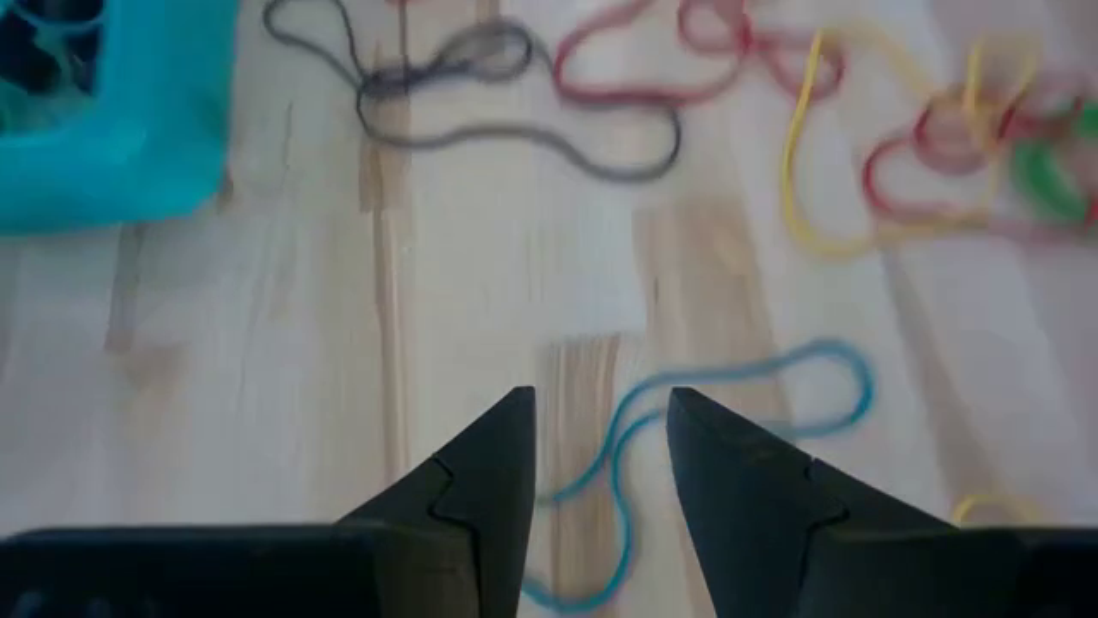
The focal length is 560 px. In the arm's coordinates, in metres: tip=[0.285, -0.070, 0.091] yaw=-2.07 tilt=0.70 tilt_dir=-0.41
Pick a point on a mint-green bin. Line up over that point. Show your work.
Mint-green bin: at (127, 163)
Going straight down, the gripper lands at: (604, 458)
Offset right in the image ≈ -0.165 m
Offset up in the image ≈ 0.097 m
Image right, in the arm's axes = (cos(yaw), sin(yaw)) = (cos(-2.07), sin(-2.07)) = (-0.479, -0.878)
Image up, in the arm's axes = (-sin(yaw), cos(yaw)) = (0.878, -0.479)
Move = offset right * image right + offset up * image up = -0.165 * (-0.479, -0.878) + 0.097 * (0.878, -0.479) = (0.164, 0.098) m
Target = tip + move = (0.285, -0.070) + (0.164, 0.098) = (0.449, 0.028) m
Distance to move = sqrt(0.164^2 + 0.098^2) = 0.191 m
Lined up to begin with (within 0.02 m)? 0.191 >= 0.02, so no
